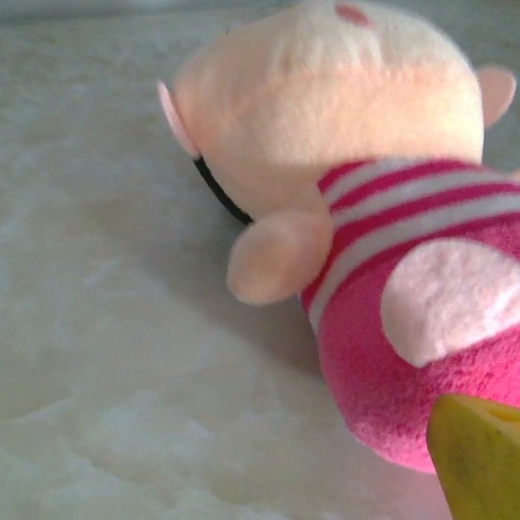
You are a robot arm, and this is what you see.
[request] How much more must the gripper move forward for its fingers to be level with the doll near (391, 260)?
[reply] 3.0 centimeters
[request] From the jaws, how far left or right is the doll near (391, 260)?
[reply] 4.6 centimeters right
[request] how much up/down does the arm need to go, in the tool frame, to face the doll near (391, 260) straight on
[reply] 2.1 centimeters up
